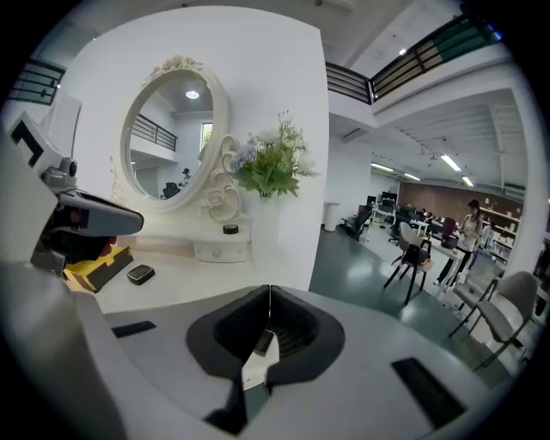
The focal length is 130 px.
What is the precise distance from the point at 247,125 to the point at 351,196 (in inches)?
156.08

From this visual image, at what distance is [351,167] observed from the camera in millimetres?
3297

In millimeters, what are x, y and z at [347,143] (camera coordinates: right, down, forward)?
(2195, -2265, 3115)

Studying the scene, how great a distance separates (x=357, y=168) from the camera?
10.909ft

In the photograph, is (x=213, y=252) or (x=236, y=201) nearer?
(x=213, y=252)

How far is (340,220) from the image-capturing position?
11.698 ft

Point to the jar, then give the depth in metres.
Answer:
(229, 229), 0.391 metres

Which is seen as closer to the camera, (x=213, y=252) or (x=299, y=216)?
(x=213, y=252)

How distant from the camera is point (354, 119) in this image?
1.746 meters

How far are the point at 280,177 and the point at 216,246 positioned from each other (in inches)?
10.63

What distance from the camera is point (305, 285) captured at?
644 mm

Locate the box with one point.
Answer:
(100, 262)

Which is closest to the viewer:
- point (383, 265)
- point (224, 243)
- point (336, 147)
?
point (224, 243)

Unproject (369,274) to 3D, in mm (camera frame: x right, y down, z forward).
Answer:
(1428, 773, 1568)

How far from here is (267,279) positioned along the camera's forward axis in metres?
0.336

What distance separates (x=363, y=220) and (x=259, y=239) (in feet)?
11.999

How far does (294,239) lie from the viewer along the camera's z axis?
566 mm

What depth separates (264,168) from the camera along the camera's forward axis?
0.285 meters

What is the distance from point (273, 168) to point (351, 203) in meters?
4.035

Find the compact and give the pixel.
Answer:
(139,275)
